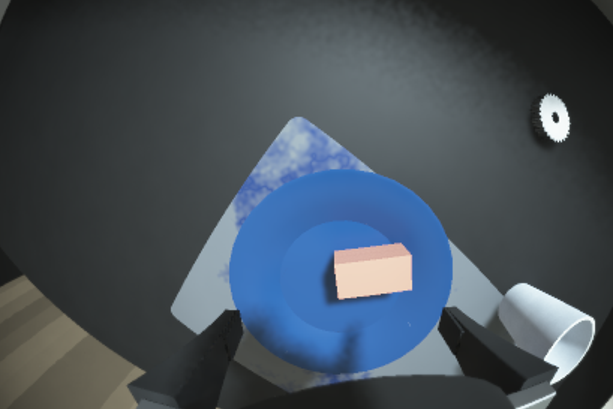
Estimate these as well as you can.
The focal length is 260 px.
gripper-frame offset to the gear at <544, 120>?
18.5 cm to the right; 11.4 cm up; 9.0 cm forward
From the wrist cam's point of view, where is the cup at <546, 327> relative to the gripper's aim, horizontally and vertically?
16.4 cm to the right; 4.5 cm down
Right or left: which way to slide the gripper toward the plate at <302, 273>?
left
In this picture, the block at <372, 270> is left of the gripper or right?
right
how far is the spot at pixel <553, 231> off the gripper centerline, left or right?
22.5 cm to the right
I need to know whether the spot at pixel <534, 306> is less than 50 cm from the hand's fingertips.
yes
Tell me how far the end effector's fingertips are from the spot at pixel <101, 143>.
27.8 cm
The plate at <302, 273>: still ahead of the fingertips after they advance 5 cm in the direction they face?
yes
